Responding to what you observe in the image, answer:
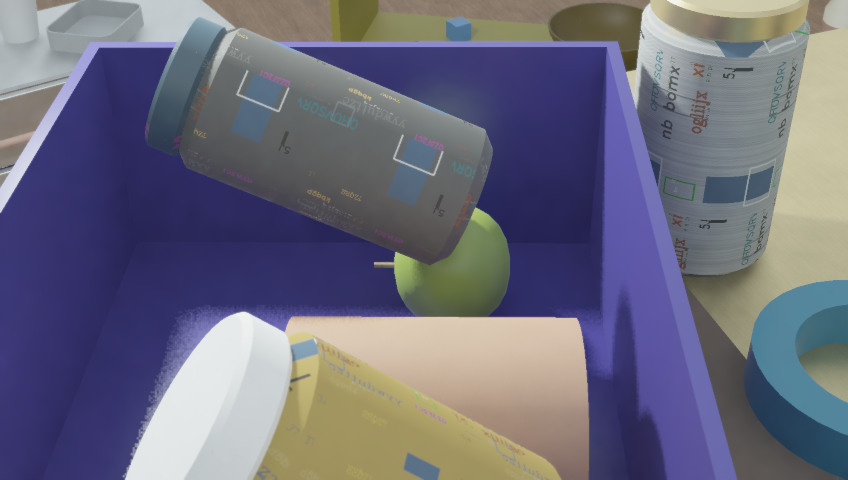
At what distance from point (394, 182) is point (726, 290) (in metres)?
0.214

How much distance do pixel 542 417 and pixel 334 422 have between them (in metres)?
0.129

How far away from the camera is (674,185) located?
0.555 m

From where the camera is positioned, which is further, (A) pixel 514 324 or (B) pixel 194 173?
(B) pixel 194 173

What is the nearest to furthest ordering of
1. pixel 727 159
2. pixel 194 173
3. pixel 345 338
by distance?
pixel 345 338 < pixel 727 159 < pixel 194 173

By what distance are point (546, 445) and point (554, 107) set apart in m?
0.223

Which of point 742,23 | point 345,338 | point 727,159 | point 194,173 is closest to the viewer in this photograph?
point 345,338

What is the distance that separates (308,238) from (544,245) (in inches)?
5.08

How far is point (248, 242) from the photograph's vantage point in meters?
0.614

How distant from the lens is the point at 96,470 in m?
0.477

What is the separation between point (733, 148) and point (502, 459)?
11.02 inches

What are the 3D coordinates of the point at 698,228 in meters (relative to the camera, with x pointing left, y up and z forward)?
(-0.139, 0.006, 0.563)

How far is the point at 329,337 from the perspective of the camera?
1.346ft

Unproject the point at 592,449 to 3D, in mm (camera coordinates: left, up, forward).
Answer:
(-73, -91, 484)

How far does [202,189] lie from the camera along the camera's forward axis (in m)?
0.595

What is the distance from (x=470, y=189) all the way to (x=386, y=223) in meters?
0.038

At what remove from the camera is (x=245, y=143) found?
0.453m

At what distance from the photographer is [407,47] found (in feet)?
1.785

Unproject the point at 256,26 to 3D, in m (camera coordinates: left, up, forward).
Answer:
(0.453, 0.577, 3.017)

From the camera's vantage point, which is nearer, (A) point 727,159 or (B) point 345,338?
(B) point 345,338

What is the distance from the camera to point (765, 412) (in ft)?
1.620

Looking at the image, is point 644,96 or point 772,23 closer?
point 772,23

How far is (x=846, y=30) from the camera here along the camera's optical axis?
833 mm
